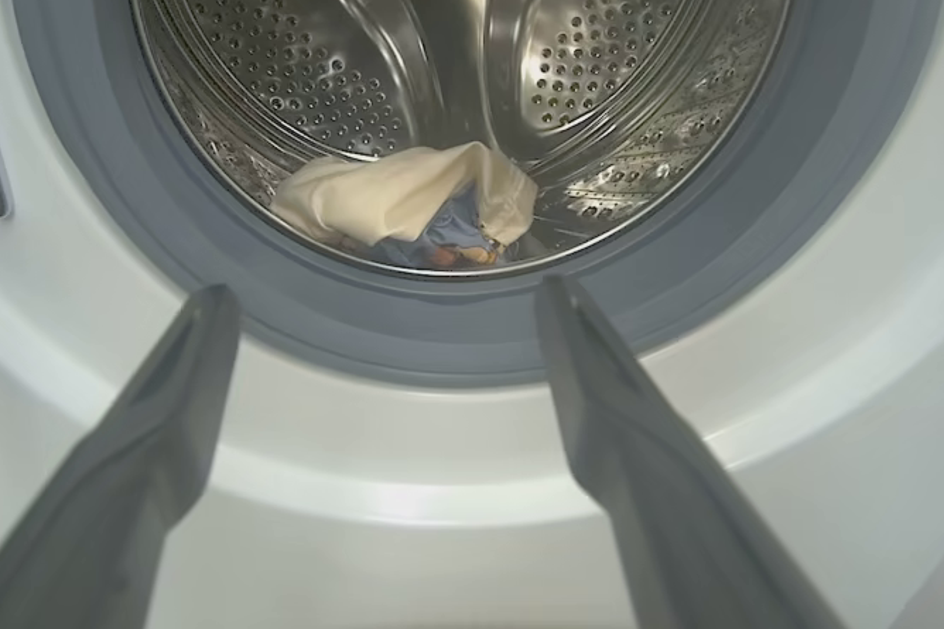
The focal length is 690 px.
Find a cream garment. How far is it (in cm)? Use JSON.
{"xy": [354, 200], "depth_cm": 36.4}
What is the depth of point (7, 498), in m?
0.341
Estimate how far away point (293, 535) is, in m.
0.361
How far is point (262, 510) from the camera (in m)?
0.351
